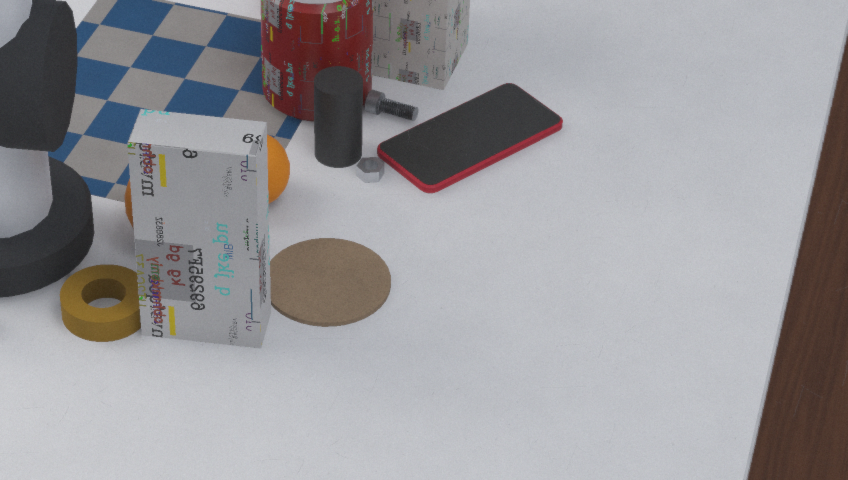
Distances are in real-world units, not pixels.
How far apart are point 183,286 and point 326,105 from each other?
0.224m

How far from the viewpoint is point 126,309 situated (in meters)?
1.587

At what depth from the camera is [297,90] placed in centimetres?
176.6

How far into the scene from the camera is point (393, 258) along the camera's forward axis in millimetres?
1666

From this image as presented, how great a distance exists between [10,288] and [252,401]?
206 mm

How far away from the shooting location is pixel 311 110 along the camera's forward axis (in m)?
1.776

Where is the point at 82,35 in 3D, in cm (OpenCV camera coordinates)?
(-28.7, -17.2, 187.2)

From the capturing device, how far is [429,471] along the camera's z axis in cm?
150.1

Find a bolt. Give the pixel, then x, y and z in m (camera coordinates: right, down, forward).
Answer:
(388, 106), at (-0.029, -0.107, 1.789)

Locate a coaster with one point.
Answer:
(328, 282)

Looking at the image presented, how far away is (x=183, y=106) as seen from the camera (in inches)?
70.91

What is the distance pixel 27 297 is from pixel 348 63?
0.321 m

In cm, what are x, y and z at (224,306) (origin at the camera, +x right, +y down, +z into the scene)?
(-14.0, 4.7, 156.5)

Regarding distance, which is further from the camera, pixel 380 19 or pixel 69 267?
pixel 380 19

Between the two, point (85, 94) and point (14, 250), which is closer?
point (14, 250)

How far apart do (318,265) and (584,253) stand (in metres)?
0.201

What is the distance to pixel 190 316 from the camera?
1.575 m

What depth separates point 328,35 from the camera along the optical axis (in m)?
1.730

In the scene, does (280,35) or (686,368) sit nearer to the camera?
(686,368)
